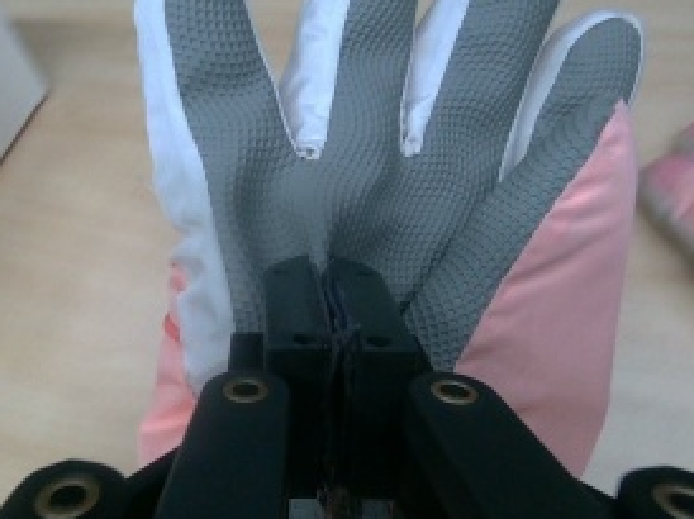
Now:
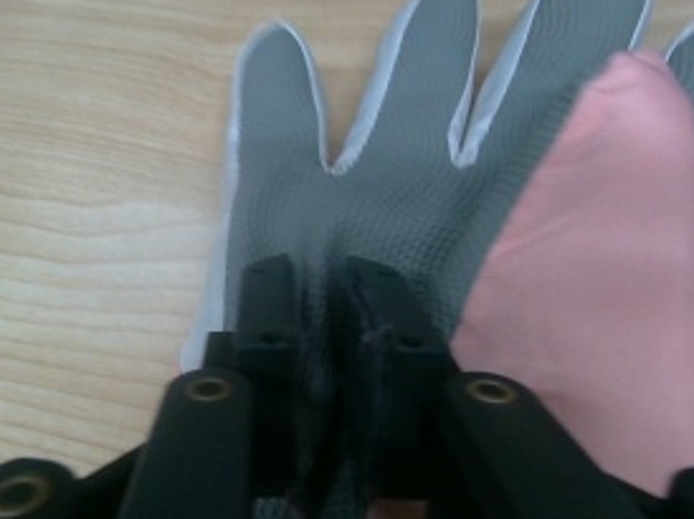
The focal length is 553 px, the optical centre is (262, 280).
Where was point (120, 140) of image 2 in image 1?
[115, 316]
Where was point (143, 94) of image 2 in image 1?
[133, 285]
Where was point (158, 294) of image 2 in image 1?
[129, 423]
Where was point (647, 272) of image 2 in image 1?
hidden
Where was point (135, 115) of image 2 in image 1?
[126, 299]
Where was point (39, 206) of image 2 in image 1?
[60, 357]
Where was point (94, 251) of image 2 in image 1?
[92, 391]
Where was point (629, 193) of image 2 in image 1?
hidden
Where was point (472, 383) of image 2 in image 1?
on the gripper
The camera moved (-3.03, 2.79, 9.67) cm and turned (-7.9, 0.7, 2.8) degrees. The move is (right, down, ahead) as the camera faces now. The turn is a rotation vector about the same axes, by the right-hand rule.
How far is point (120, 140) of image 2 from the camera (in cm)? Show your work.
Match in image 1: (115, 316)
Lens distortion: small
With the camera's turn undone = (115, 316) rotated by (7.9, -0.7, -2.8) degrees = (108, 247)
Parallax in y = 247 - 140 = 107 px
Pixels from centre = 247 - 280 = -33 px
Depth = (focal length * move down - pixels from centre * move ahead) / parallax = (553 * 2.79 - (-33) * 9.67) / 107 = (1542.87 - (-319.11)) / 107 = 1861.98 / 107 = 17.4 cm
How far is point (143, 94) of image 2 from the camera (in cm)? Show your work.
Match in image 1: (133, 285)
Lens distortion: small
With the camera's turn undone = (133, 285) rotated by (7.9, -0.7, -2.8) degrees = (123, 215)
Parallax in y = 215 - 94 = 121 px
Pixels from centre = 215 - 280 = -65 px
Depth = (focal length * move down - pixels from centre * move ahead) / parallax = (553 * 2.79 - (-65) * 9.67) / 121 = (1542.87 - (-628.55)) / 121 = 2171.42 / 121 = 17.9 cm
